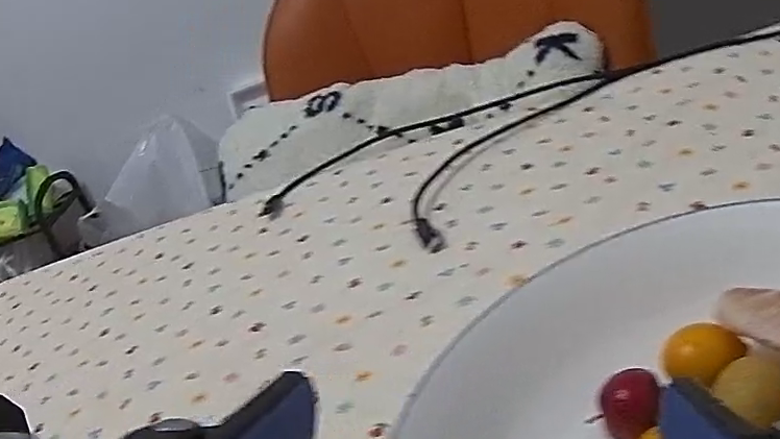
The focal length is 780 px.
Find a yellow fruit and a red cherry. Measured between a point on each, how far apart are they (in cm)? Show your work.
Yellow fruit: at (701, 351), depth: about 23.8 cm
Red cherry: at (627, 399), depth: about 23.2 cm
Difference across the image: about 2.8 cm
Depth difference = 23.8 - 23.2 = 0.6 cm
Distance = sqrt(difference across the image^2 + depth difference^2) = sqrt(2.8^2 + 0.6^2) = 2.9 cm
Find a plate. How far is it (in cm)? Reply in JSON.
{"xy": [462, 377], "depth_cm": 25.2}
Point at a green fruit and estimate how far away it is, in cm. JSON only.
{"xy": [753, 386], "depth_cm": 21.4}
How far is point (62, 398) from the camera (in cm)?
38.1
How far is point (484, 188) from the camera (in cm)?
44.3
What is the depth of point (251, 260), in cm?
45.7
